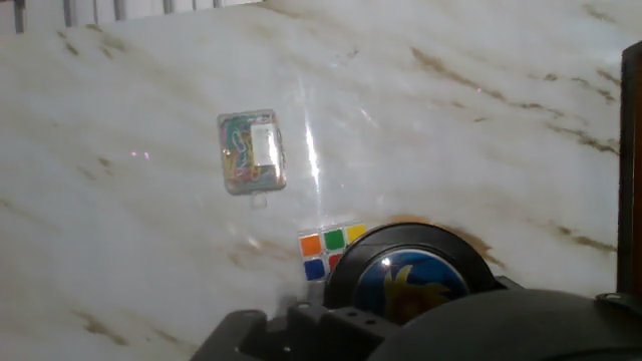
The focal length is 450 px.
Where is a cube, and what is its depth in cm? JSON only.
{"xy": [327, 251], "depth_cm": 35.9}
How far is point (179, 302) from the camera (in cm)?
39.7
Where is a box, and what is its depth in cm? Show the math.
Pixel: (251, 150)
Edge pixels: (248, 111), (257, 192)
Size in pixels = √((257 - 248)² + (192 - 111)²) = 81 px
Actual size ≈ 7.2 cm
Depth = focal length · actual size / size in pixels = 450 · 7.2 / 81 = 40.0 cm
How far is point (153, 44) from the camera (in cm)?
40.5
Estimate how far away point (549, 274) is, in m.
0.41
